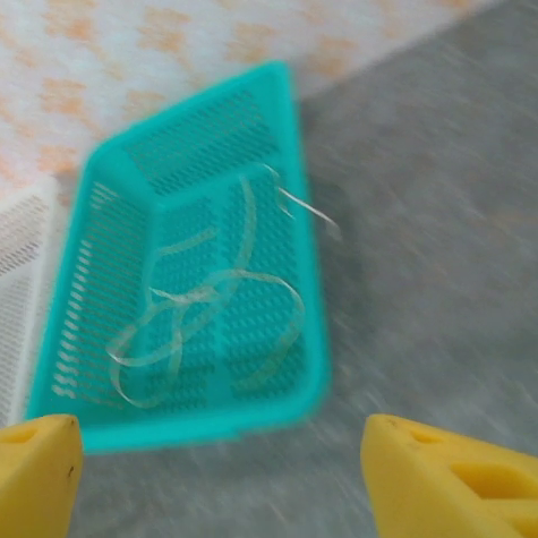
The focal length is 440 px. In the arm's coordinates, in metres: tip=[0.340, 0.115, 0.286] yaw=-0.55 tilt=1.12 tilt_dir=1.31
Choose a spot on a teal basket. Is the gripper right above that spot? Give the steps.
Teal basket: pixel (194, 425)
Going straight down, the gripper lands at: (429, 518)
Gap right in the image ≈ -0.114 m
Gap up in the image ≈ 0.051 m
Image right, in the arm's axes = (cos(yaw), sin(yaw)) = (cos(-0.55), sin(-0.55)) = (0.853, -0.523)
Image up, in the arm's axes = (-sin(yaw), cos(yaw)) = (0.523, 0.853)
Move = gap right × image right + gap up × image up = -0.114 × (0.853, -0.523) + 0.051 × (0.523, 0.853) = (-0.071, 0.103) m
Target = tip + move = (0.340, 0.115) + (-0.071, 0.103) = (0.269, 0.218) m
Length of the move = √((-0.071)² + 0.103²) = 0.125 m
Lined up (within 0.02 m)? 0.125 ≥ 0.02, so no
